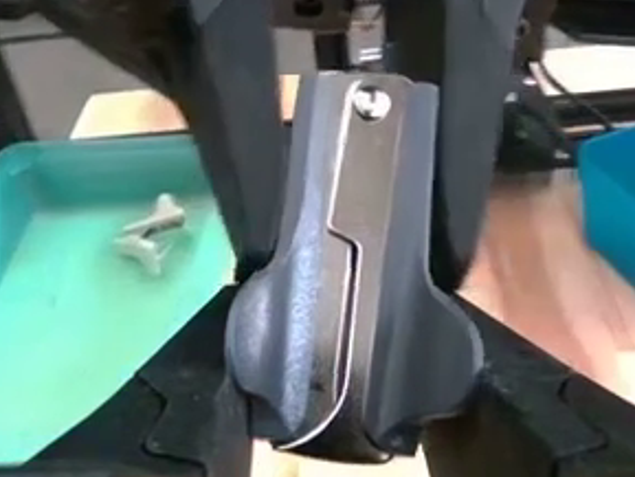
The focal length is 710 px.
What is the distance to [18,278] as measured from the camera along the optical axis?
0.517 m

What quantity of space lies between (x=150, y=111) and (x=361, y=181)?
61.0cm

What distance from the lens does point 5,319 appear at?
48.7 cm

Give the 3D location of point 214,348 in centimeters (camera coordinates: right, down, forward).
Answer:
(-1.2, 1.3, 8.3)

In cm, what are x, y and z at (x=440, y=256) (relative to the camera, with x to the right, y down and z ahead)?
(1.8, 0.2, 10.4)

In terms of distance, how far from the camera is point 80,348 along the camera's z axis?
1.504 ft

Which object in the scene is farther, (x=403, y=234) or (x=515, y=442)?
(x=403, y=234)

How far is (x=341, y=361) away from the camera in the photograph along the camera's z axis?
0.296 ft

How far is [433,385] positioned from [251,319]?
0.077 feet

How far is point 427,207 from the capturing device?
97 mm

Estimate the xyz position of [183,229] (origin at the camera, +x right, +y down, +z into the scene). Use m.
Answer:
(-0.102, -0.007, 0.535)

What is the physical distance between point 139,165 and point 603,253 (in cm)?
33.3

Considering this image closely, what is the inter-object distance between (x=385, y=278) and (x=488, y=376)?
0.81 inches

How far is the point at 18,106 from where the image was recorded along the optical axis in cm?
52.9

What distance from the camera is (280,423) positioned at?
8.9cm

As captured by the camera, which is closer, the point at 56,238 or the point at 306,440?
the point at 306,440

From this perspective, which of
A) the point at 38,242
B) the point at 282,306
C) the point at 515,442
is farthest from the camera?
the point at 38,242

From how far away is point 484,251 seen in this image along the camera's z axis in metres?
0.489

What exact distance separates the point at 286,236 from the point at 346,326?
14 mm

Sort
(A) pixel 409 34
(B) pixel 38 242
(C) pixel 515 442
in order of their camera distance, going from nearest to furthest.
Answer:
(C) pixel 515 442, (A) pixel 409 34, (B) pixel 38 242

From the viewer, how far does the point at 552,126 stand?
0.548 meters

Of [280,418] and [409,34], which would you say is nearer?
[280,418]

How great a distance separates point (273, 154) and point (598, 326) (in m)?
0.378
